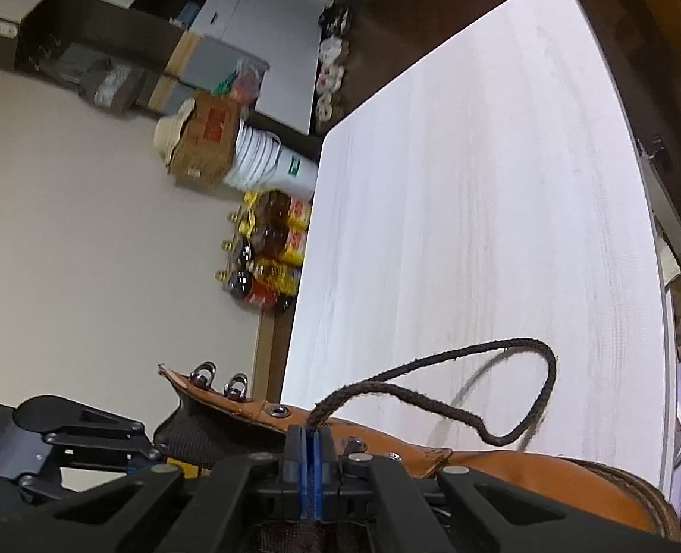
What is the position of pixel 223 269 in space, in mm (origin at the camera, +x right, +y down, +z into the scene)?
(-515, -38, 1937)

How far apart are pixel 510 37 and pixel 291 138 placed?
1896 mm

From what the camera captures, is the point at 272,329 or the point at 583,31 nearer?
the point at 583,31

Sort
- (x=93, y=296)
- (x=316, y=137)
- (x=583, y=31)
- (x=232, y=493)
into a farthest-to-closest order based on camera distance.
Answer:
(x=316, y=137) > (x=93, y=296) > (x=583, y=31) > (x=232, y=493)

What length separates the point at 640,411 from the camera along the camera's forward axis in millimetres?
180

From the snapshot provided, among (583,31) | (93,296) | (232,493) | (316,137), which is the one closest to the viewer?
(232,493)

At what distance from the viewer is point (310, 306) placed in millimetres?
484

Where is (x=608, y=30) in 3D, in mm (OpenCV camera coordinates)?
(726, -683, 896)

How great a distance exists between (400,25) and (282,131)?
0.813 metres

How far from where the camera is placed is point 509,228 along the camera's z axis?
292mm

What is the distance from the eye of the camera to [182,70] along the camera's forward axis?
82.93 inches

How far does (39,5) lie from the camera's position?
1.475 meters

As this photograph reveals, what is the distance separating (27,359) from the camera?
133.8 centimetres

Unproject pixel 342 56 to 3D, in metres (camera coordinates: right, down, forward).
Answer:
(0.031, -1.283, 2.358)

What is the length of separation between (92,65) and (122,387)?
1.605 metres

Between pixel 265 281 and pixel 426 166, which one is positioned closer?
pixel 426 166

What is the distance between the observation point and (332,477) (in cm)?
9.5

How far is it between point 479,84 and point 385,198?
14.5 centimetres

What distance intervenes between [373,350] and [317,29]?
109.03 inches

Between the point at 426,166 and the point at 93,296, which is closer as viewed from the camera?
the point at 426,166

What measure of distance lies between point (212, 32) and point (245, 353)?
1.667 meters

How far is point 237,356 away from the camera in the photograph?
1858mm

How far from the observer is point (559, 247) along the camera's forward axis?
0.253 metres
